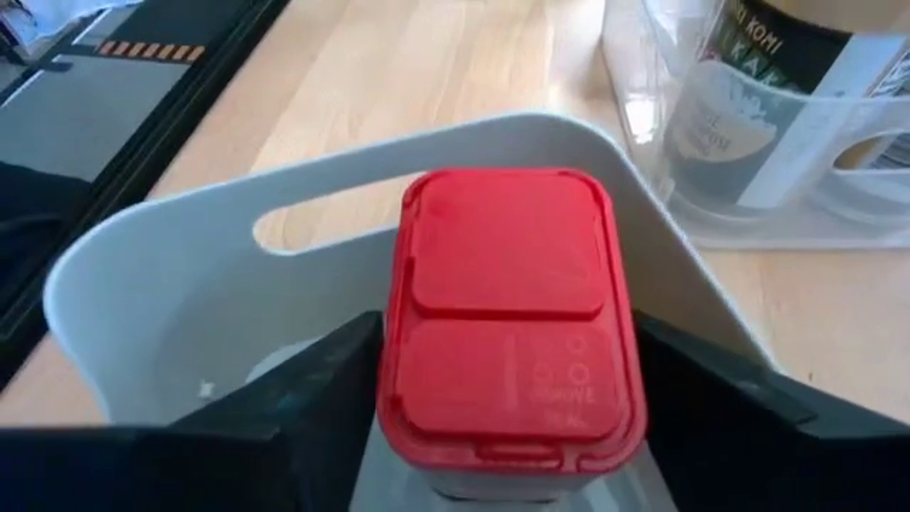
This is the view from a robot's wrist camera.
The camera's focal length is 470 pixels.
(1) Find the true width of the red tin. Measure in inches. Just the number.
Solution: 1.7
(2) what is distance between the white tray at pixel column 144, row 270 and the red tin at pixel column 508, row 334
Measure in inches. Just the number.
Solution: 3.8
